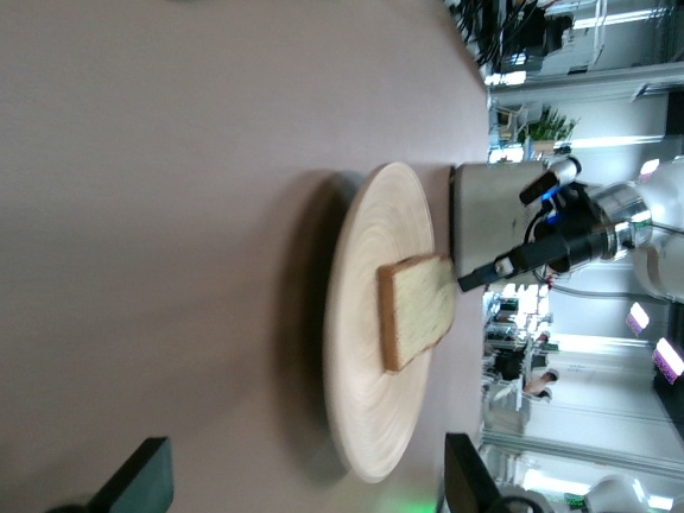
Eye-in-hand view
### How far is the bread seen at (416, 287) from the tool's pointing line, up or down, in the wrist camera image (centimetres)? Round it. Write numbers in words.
one centimetre up

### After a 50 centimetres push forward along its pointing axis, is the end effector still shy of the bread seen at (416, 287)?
no

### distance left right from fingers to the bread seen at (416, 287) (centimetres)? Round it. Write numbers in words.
ten centimetres to the right

